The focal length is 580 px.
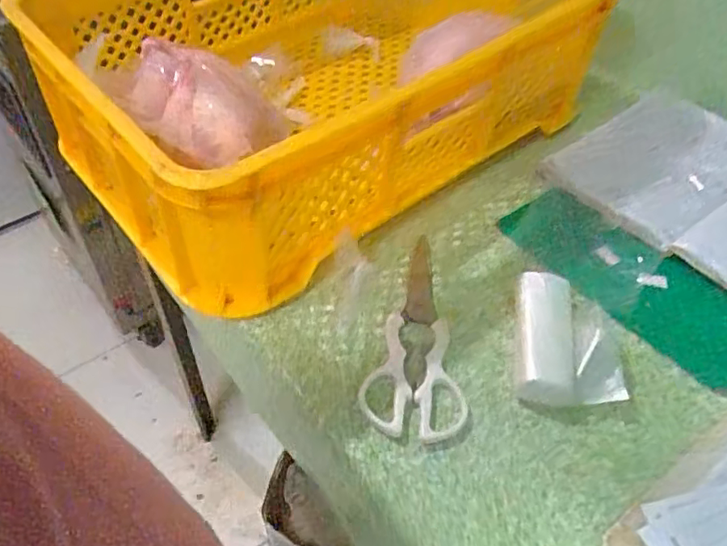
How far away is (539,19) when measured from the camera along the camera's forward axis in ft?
1.67

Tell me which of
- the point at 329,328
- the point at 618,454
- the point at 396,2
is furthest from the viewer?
the point at 396,2

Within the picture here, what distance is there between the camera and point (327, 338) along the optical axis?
0.48 m

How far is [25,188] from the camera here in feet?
3.79

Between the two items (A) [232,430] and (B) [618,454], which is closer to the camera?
(B) [618,454]

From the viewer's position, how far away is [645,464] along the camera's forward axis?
0.43m

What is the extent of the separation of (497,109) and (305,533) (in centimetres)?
79.3

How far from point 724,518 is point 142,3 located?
0.62m

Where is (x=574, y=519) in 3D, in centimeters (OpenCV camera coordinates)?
(13.6, 16.2, 40.8)

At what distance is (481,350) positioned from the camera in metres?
0.48

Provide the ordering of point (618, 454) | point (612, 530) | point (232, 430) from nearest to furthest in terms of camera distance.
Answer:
1. point (612, 530)
2. point (618, 454)
3. point (232, 430)

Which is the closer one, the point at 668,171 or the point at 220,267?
the point at 220,267

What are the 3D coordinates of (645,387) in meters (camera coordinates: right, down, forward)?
(0.207, 0.086, 0.474)

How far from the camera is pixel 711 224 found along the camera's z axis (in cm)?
57.2

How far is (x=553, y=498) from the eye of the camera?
0.42 metres

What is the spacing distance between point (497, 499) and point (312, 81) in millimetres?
504

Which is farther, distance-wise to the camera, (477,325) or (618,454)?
(477,325)

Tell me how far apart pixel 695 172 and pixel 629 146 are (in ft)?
0.21

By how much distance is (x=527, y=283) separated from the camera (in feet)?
1.70

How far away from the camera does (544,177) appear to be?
0.61 meters

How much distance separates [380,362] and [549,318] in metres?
0.14

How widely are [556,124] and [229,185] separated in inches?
16.57

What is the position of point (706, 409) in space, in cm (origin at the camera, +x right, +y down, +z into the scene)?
(24.8, 10.0, 47.1)
